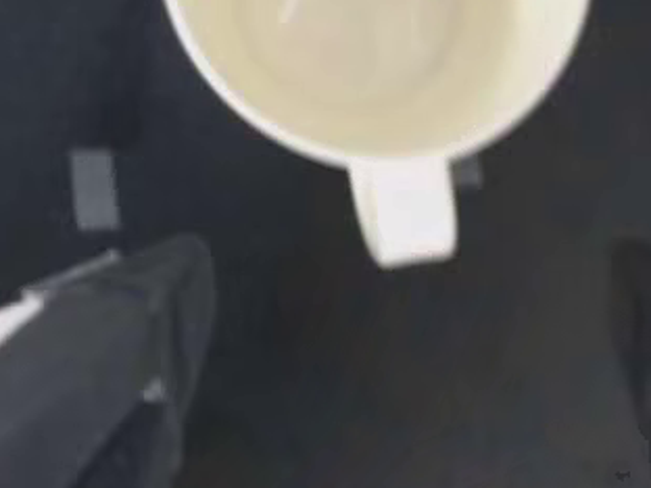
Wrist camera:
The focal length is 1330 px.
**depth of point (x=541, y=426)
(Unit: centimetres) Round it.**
34 centimeters.

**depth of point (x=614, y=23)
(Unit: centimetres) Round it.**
33 centimeters.

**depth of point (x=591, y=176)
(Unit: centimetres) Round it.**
34 centimeters.

